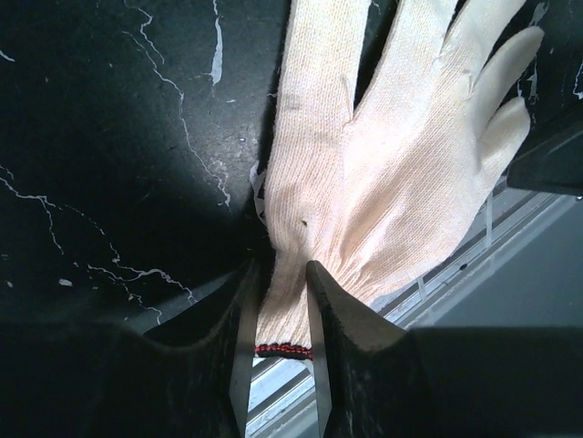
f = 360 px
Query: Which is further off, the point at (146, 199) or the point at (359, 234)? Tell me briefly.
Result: Looks like the point at (359, 234).
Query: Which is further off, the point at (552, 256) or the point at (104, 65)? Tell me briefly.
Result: Looks like the point at (552, 256).
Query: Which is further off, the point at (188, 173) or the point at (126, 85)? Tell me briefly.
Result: Looks like the point at (188, 173).
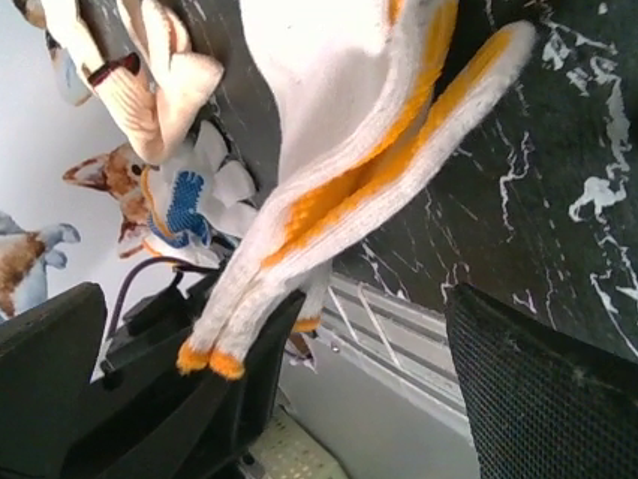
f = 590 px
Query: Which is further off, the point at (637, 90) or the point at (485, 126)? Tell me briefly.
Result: Looks like the point at (485, 126).
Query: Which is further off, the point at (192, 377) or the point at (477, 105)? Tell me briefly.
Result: Looks like the point at (192, 377).
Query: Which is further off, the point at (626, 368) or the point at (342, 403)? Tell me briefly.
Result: Looks like the point at (342, 403).
